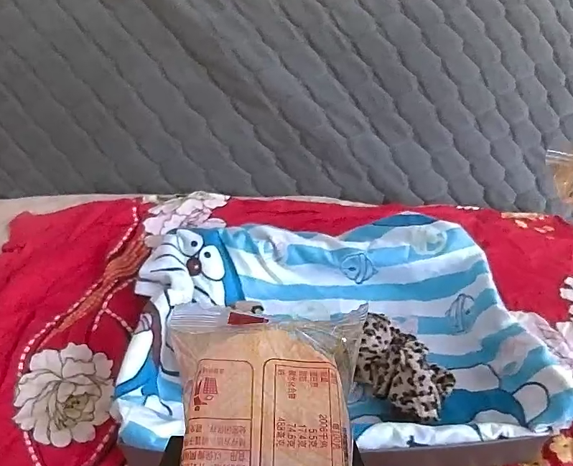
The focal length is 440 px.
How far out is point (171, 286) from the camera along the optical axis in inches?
13.72

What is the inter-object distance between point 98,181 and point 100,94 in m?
0.132

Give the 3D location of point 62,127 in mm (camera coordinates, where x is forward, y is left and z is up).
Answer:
(584, 320, 170)

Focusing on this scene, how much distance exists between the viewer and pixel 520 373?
0.288 meters

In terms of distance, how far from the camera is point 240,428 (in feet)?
0.289

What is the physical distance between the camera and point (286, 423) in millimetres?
90

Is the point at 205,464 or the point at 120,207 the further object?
the point at 120,207

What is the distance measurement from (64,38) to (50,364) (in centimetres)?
46.9

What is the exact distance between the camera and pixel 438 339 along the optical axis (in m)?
0.372

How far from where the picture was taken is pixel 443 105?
622 mm

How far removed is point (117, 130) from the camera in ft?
1.964

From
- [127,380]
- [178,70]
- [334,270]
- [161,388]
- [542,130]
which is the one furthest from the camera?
[542,130]

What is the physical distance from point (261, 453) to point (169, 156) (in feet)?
1.914

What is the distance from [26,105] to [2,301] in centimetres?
34.5

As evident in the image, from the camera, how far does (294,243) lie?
1.409 feet

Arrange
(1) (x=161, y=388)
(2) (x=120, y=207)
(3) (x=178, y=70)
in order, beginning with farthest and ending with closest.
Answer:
(3) (x=178, y=70)
(2) (x=120, y=207)
(1) (x=161, y=388)

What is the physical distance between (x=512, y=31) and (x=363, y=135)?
30.4 centimetres

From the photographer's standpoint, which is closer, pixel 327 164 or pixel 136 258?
pixel 136 258

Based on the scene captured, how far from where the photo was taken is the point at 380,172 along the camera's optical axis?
2.136 feet

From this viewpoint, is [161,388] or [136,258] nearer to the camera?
[161,388]

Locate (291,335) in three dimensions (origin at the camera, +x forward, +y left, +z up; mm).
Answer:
(108, -1, -25)

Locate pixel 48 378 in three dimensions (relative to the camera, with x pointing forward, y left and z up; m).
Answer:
(0.302, 0.190, -0.108)

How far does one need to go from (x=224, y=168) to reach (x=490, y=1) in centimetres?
48.4
